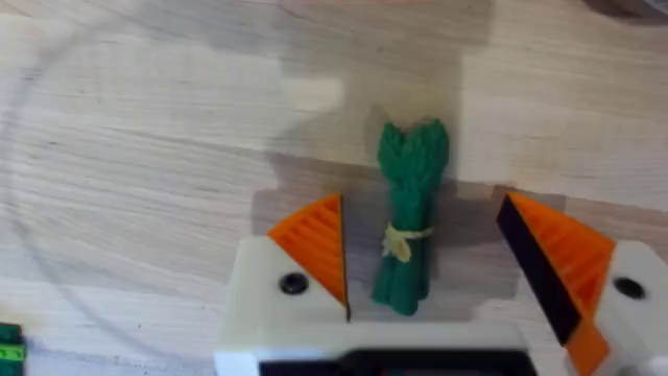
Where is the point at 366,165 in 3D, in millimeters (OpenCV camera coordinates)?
(19, -14, 198)

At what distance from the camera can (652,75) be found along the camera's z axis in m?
0.189

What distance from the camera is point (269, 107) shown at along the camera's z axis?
0.189 m

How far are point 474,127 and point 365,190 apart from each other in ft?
0.209

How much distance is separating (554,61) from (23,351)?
32.8 centimetres

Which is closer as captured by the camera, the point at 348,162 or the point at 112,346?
the point at 348,162

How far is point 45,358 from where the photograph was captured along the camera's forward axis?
0.743 feet

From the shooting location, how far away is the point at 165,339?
8.86 inches

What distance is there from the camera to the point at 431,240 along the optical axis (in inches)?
8.30

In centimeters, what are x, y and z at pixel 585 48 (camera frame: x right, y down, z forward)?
(12.3, -6.9, 18.4)

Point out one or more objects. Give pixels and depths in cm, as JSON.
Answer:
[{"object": "vegetable", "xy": [410, 213], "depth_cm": 18.3}]

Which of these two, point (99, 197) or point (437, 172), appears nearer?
point (437, 172)

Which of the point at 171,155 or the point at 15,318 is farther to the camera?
the point at 15,318

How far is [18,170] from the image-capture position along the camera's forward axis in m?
0.194

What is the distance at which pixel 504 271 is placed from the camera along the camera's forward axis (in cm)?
21.7

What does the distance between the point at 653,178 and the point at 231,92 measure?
227 millimetres

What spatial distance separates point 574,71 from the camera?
0.614ft

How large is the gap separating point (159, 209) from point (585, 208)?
230 millimetres
